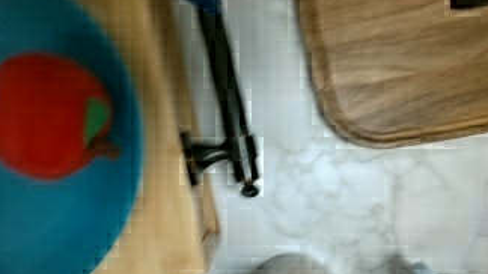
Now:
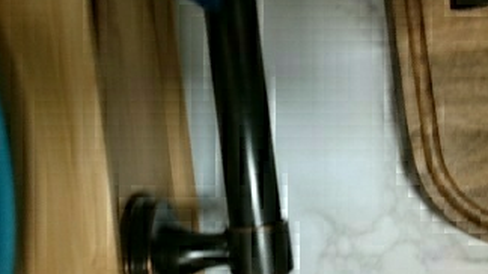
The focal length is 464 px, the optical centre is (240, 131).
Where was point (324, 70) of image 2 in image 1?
[268, 60]
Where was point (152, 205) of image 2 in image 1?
[187, 134]
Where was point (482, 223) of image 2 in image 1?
[362, 136]
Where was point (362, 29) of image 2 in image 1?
[287, 35]
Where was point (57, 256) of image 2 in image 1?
[152, 147]
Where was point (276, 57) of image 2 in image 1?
[239, 56]
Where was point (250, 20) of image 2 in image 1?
[225, 36]
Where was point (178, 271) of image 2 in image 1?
[202, 162]
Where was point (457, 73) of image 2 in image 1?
[340, 55]
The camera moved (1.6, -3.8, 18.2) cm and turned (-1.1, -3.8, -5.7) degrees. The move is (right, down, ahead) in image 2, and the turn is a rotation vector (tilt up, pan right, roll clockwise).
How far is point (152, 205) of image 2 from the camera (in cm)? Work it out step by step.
Match in image 1: (187, 134)
Lens distortion: small
Corrected for the turn = (187, 134) rotated by (1.1, 3.8, 5.7) degrees = (218, 121)
Disparity in y = 121 − 205 = -84 px
Pixels from centre = 121 − 131 = -10 px
Depth = (focal length × move down − pixels from centre × move ahead) ÷ disparity = (464 × (-3.8) − (-10) × 18.2) ÷ (-84) = (-1763.2 − (-182)) ÷ (-84) = -1581.2 ÷ (-84) = 18.8 cm
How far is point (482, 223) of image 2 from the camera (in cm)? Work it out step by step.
Match in image 1: (362, 136)
Lens distortion: small
Corrected for the turn = (362, 136) rotated by (1.1, 3.8, 5.7) degrees = (395, 141)
Disparity in x = 395 − 482 = -87 px
Pixels from centre = 395 − 240 = 155 px
Depth = (focal length × move right − pixels from centre × move ahead) ÷ disparity = (464 × 1.6 − 155 × 18.2) ÷ (-87) = (742.4 − 2821) ÷ (-87) = -2078.6 ÷ (-87) = 23.9 cm
